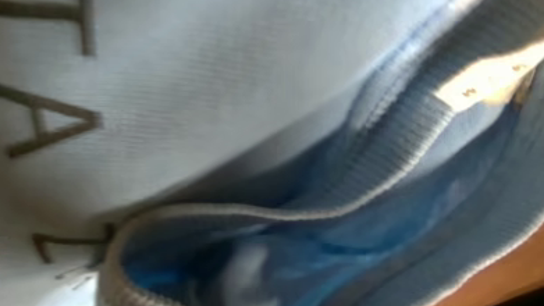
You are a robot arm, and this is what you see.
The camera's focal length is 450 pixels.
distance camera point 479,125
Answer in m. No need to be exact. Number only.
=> 0.10
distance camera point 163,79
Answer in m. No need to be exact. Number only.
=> 0.07
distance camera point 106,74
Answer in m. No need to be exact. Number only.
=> 0.06
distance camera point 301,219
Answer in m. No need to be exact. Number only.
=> 0.09
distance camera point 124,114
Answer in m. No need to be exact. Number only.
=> 0.07
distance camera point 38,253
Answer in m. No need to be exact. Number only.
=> 0.08
